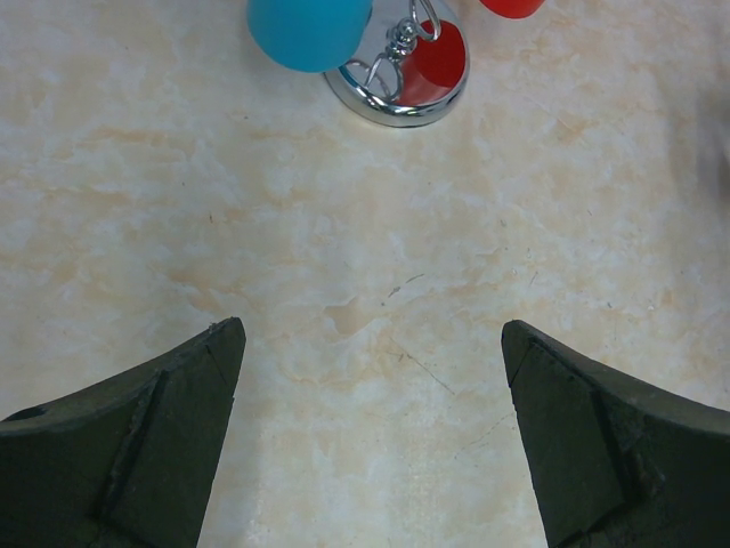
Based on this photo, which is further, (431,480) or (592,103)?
(592,103)

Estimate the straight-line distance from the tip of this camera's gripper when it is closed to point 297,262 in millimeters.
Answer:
227

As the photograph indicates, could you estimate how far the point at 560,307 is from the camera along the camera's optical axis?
1.412 feet

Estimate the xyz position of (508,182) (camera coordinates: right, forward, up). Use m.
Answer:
(0.135, 0.436, 0.091)

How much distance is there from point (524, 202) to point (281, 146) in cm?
23.8

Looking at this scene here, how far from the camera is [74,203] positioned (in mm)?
325

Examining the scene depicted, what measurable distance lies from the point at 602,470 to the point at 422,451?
0.31m

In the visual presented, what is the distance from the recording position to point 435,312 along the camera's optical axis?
39.3 cm

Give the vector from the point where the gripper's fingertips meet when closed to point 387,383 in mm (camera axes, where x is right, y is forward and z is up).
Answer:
(13, 221, -71)

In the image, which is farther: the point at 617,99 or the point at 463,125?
the point at 617,99

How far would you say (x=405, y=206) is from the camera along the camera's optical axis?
401 millimetres

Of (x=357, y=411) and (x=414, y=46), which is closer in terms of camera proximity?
(x=357, y=411)

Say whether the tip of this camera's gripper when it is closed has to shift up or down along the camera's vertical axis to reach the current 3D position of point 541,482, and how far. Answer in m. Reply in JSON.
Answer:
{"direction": "down", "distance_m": 0.035}

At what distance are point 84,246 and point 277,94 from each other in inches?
7.71

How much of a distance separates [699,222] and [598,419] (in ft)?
1.77

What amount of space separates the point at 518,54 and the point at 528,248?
0.21 m

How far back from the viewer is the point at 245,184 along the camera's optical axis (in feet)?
1.19

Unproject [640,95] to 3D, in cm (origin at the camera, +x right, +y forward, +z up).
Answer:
(31.1, 50.8, 20.7)

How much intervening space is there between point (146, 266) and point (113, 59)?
0.551 ft

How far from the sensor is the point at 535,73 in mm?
469

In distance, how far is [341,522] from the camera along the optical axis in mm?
343

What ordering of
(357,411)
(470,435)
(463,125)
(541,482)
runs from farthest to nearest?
(463,125) → (470,435) → (357,411) → (541,482)

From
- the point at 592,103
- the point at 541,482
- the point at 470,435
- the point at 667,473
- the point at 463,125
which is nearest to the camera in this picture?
the point at 667,473

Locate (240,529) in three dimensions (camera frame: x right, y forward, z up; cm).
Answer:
(-9.6, 32.3, -18.6)

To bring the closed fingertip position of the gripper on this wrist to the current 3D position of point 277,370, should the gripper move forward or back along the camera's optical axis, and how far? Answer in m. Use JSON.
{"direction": "forward", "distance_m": 0.199}

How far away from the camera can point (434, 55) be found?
0.41 metres

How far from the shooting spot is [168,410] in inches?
3.79
